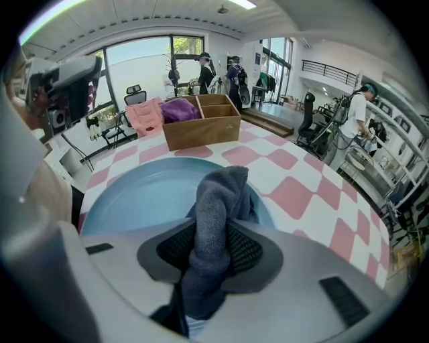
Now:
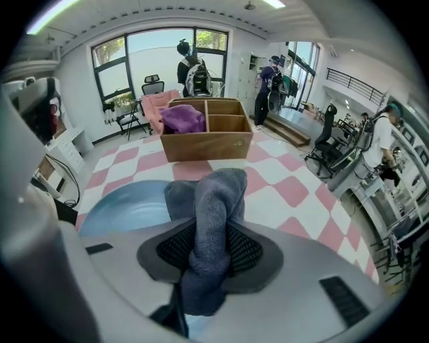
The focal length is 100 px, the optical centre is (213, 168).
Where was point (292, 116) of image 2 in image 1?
[273, 110]
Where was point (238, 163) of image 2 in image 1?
[232, 144]
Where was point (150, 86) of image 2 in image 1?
[132, 96]
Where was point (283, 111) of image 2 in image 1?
[264, 106]
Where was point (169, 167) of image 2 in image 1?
[172, 154]
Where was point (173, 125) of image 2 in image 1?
[173, 115]
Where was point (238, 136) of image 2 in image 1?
[229, 120]
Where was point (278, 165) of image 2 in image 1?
[266, 142]
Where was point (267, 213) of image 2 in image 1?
[266, 175]
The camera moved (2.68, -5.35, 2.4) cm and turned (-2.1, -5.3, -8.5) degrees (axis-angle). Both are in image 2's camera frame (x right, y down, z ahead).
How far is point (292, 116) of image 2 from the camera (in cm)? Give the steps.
Same point in image 1: (273, 110)
Lens distortion: too large to triangulate
Depth ≈ 292.9 cm
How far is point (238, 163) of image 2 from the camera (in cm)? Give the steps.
Same point in image 1: (232, 144)
Lens distortion: small
Corrected for the turn = (232, 144) rotated by (2.1, 5.3, 8.5) degrees = (246, 143)
Parallax in y = 143 - 163 = -20 px
Pixels from centre = 143 - 168 = -25 px
Depth = (focal length × move down - pixels from centre × move ahead) / parallax = (100 × (-5.35) - (-25) × 2.4) / (-20) = (-535 - (-60)) / (-20) = -475 / (-20) = 23.8 cm
